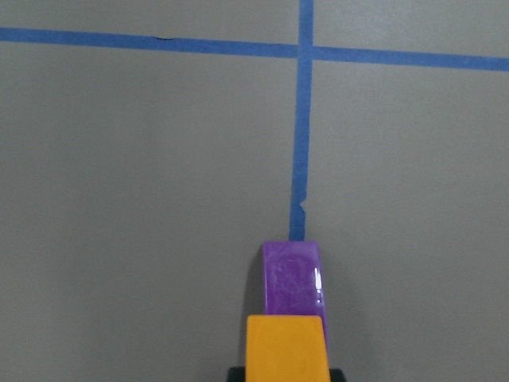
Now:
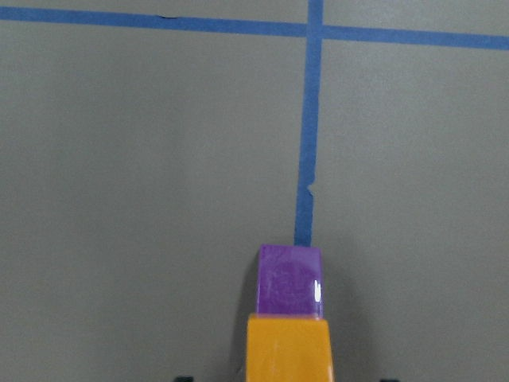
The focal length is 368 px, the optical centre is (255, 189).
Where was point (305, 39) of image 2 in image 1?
[296, 60]
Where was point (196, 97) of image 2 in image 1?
[193, 118]
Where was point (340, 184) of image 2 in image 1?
[331, 200]
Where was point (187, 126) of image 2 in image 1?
[185, 146]
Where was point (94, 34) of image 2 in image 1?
[92, 55]
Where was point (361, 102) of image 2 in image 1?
[349, 121]
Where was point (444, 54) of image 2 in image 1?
[428, 74]
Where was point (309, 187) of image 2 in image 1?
[302, 203]
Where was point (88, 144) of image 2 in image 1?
[90, 164]
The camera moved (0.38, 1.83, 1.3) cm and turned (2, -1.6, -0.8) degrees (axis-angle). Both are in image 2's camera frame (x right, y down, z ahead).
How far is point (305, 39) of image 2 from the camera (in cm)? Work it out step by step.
Match in image 1: (296, 60)
Lens distortion: small
Without the rotation = (296, 60) rotated by (-2, 1.6, 0.8) degrees = (308, 74)
Disparity in y = 74 - 39 = 35 px
Pixels from centre = 74 - 189 = -115 px
Depth = (focal length * move down - pixels from centre * move ahead) / disparity = (368 * 1.83 - (-115) * 1.3) / 35 = (673.44 - (-149.5)) / 35 = 822.94 / 35 = 23.5 cm
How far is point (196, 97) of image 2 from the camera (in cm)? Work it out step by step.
Match in image 1: (193, 118)
Lens distortion: small
Without the rotation = (193, 118) rotated by (-2, 1.6, 0.8) degrees = (205, 131)
Disparity in y = 131 - 97 = 34 px
Pixels from centre = 131 - 189 = -58 px
Depth = (focal length * move down - pixels from centre * move ahead) / disparity = (368 * 1.83 - (-58) * 1.3) / 34 = (673.44 - (-75.4)) / 34 = 748.84 / 34 = 22.0 cm
